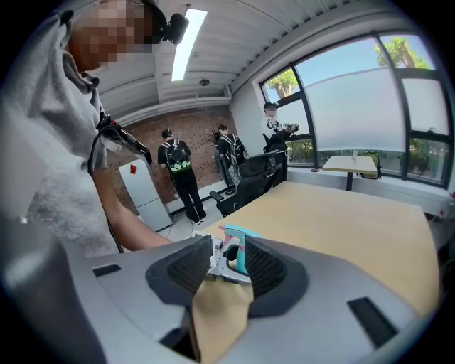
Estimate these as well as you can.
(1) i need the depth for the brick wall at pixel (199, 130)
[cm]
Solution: Approximately 264.1 cm
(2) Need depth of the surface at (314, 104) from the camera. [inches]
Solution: Approximately 54.2 in
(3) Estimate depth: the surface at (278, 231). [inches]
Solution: Approximately 17.4 in
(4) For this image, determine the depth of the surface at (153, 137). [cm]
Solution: Approximately 212.6 cm
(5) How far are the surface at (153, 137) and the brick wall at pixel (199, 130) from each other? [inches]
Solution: Approximately 46.9 in
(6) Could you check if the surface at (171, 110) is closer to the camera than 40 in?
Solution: No
